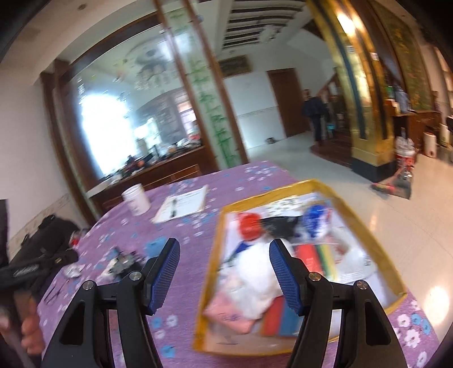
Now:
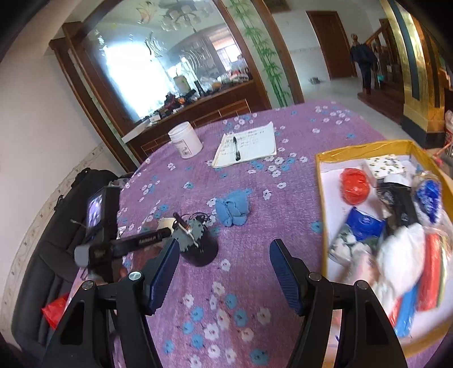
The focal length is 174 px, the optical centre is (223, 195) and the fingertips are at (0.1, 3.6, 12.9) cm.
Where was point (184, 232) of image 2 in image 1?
[121, 262]
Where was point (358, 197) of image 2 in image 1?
[249, 234]
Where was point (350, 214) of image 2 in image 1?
[239, 246]
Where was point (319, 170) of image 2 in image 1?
[225, 219]
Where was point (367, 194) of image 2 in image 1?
[260, 230]
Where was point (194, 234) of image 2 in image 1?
[127, 263]
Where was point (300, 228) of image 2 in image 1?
[203, 261]
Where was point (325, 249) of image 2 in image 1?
[211, 270]
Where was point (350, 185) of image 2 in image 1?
[242, 225]
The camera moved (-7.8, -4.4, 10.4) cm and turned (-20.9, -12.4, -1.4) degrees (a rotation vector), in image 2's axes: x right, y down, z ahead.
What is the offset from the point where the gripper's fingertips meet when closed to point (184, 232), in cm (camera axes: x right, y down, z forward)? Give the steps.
In image 1: (121, 262)
Lens distortion: too large to triangulate
Depth by eye ≈ 25.1 cm
Right of the camera ≈ -5.9 cm
Down from the camera ≈ 5.5 cm
From the fingertips = (right, down, depth) − fingertips = (-5.9, 5.5, 25.1) − (0.1, 3.6, 12.9) = (-6.0, 1.9, 12.2) cm
Between the fingers? no
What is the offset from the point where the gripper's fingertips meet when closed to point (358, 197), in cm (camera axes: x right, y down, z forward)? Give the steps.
In image 1: (249, 234)
Lens distortion: too large to triangulate
Depth by eye ≈ 19.4 cm
Right of the camera ≈ 19.3 cm
Down from the camera ≈ 0.3 cm
From the fingertips = (right, down, depth) − fingertips = (19.3, 0.3, 19.4) − (0.1, 3.6, 12.9) = (19.2, -3.3, 6.5) cm
Between the fingers? no
